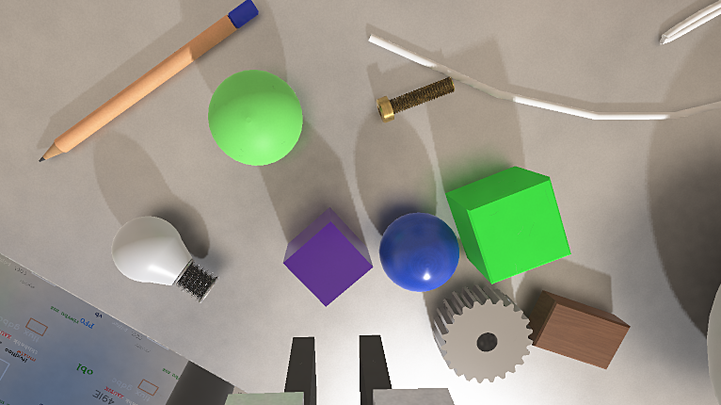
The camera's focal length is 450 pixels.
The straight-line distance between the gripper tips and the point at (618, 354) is 215 millimetres.
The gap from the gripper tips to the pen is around 162 millimetres.
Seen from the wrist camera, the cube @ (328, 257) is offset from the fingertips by 3 millimetres to the left.
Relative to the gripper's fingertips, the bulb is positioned 84 millimetres to the left, 8 millimetres up and 82 millimetres forward.
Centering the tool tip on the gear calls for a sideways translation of 75 millimetres to the right.
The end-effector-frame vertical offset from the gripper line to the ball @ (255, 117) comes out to 73 millimetres up.
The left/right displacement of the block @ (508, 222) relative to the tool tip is 79 millimetres to the right.
